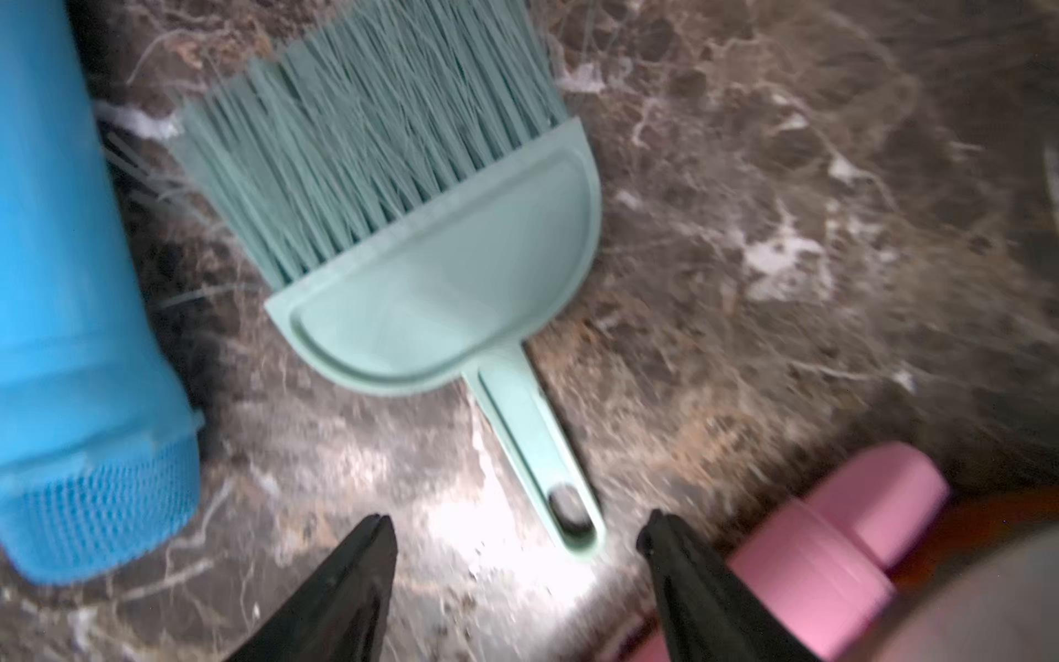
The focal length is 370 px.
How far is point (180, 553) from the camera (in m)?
0.148
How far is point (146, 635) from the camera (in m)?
0.153
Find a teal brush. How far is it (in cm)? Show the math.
Location: (391, 164)
Edge pixels: (318, 371), (600, 201)
Apparent size = sqrt((600 - 318)^2 + (371 - 201)^2) = 329 px
Real size ≈ 11.4 cm
Depth = focal length * real size / apparent size = 370 * 11.4 / 329 = 12.8 cm
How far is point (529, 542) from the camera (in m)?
0.144
